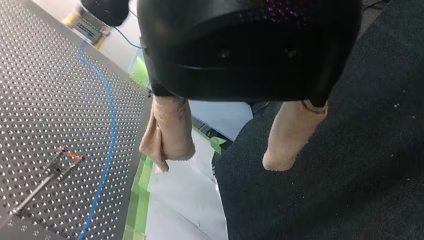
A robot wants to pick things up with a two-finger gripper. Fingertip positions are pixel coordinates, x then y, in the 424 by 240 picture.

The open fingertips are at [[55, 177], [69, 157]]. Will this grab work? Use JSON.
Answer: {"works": true}

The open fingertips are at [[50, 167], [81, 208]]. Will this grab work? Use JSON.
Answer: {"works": false, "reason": "finger_hits_object"}

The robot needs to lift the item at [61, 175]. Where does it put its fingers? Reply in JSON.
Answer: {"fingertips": [[44, 147], [76, 185]]}

